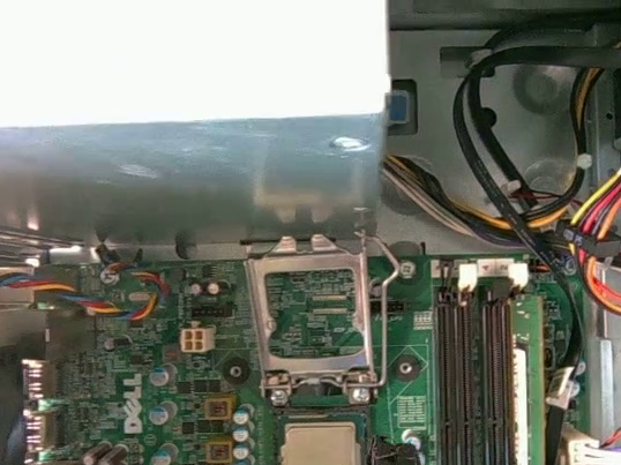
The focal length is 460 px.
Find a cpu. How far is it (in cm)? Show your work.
Pixel: (318, 458)
Opposite edges: (282, 459), (359, 459)
Span in the image = 359 - 282 = 77 px
Actual span ≈ 3.4 cm
Distance from the camera = focal length × actual span / span in the image = 460 × 3.4 / 77 = 20.3 cm
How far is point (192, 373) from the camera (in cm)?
20.5
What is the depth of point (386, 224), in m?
0.217
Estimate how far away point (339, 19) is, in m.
0.063
